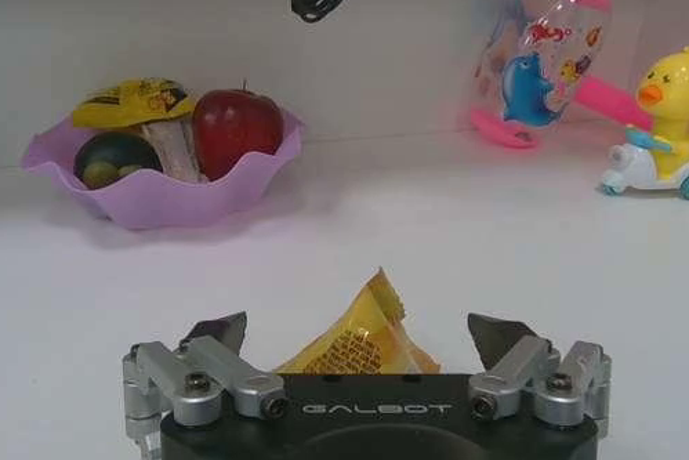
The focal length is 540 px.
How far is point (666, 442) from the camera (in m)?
0.233
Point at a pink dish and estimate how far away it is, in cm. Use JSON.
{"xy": [149, 199], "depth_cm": 35.8}
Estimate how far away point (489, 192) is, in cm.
46.5
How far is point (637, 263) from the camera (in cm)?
36.5
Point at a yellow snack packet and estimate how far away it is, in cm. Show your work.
Pixel: (137, 101)
Edge pixels: (73, 112), (185, 93)
Span in the image = √((185 − 73)² + (112 − 93)²) = 114 px
Physical span ≈ 8.6 cm
Distance = focal length × physical span ÷ span in the image = 540 × 8.6 ÷ 114 = 40.7 cm
